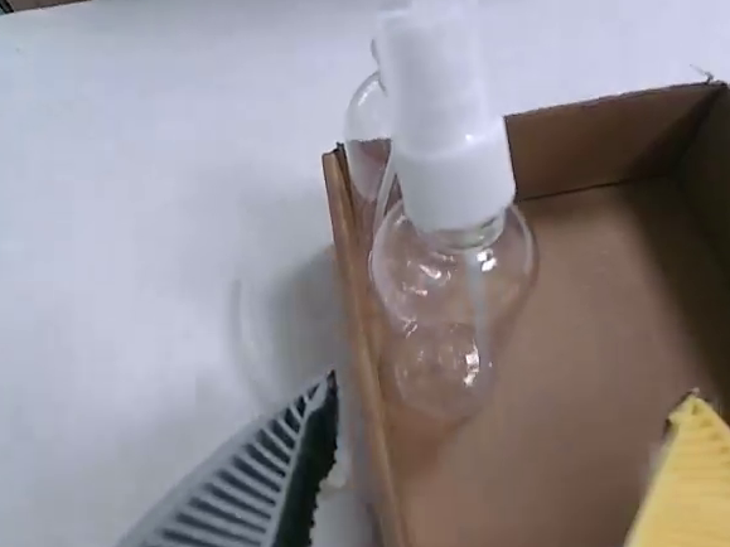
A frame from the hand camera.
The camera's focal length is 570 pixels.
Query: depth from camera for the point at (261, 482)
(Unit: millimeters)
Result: about 96 millimeters
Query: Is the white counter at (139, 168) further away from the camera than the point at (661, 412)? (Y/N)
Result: Y
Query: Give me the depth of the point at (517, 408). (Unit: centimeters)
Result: about 20 centimeters
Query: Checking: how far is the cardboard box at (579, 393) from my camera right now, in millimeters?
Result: about 202 millimeters
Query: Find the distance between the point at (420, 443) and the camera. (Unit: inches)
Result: about 8 inches
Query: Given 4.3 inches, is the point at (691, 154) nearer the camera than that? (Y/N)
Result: N
